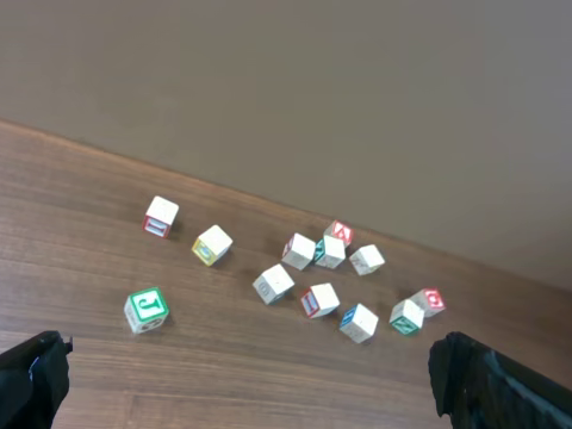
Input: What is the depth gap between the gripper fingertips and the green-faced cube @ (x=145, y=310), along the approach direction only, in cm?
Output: About 21.2 centimeters.
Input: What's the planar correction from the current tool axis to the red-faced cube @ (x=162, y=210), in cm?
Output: 10.6 centimeters left and 11.4 centimeters down.
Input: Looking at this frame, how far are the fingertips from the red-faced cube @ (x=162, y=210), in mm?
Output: About 358 millimeters.
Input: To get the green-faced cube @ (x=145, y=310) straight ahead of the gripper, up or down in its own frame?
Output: Down.
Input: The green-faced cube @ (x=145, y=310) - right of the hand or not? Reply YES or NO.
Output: NO.
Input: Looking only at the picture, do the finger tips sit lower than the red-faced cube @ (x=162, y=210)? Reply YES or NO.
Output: YES.
